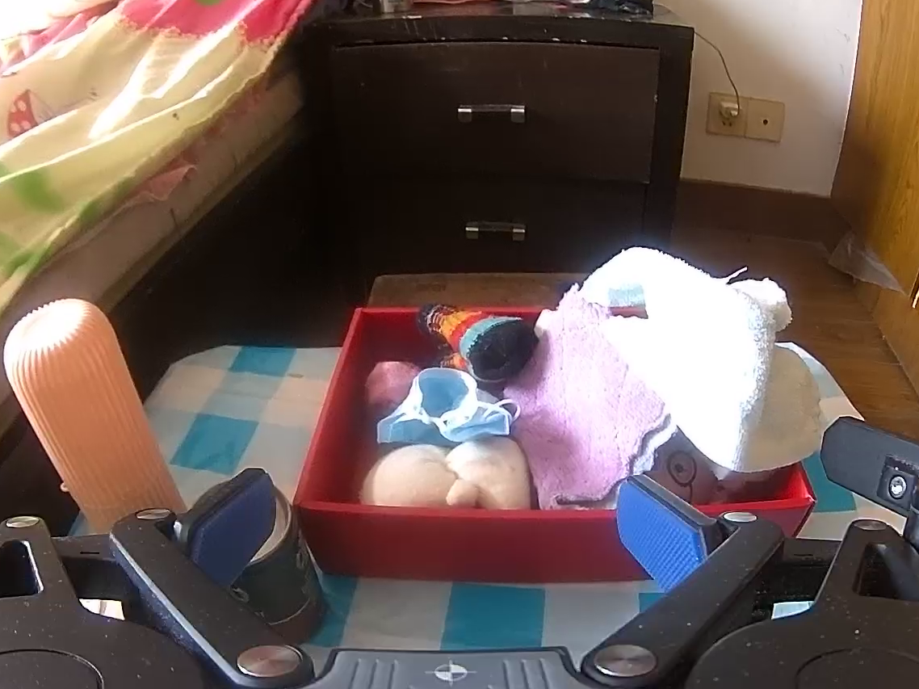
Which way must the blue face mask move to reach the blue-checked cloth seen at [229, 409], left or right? Left
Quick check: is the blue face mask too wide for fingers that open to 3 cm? Yes
